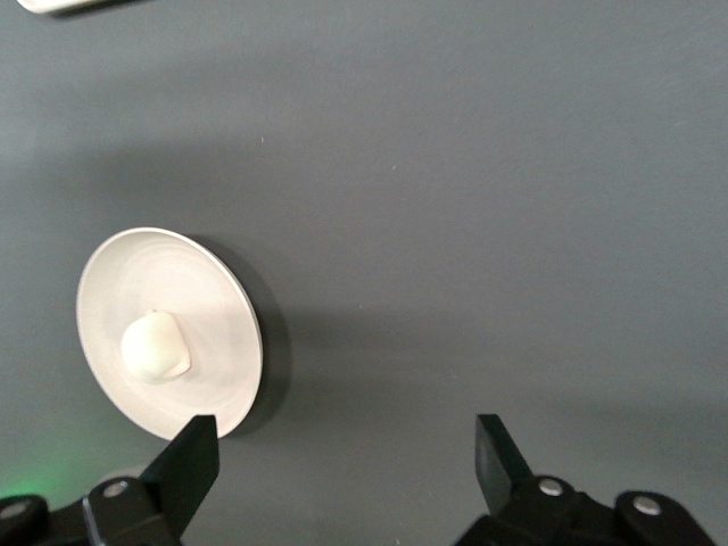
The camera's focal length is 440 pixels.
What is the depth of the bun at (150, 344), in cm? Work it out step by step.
Physical span ≈ 5.8 cm
Edge pixels: (140, 318), (165, 380)
Apparent span = √((165 - 140)² + (380 - 318)²) = 67 px
Distance from the camera = focal length · physical span / apparent span = 440 · 5.8 / 67 = 38.1 cm
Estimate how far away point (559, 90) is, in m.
0.28
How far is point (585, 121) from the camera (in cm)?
27.6
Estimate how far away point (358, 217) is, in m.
0.34
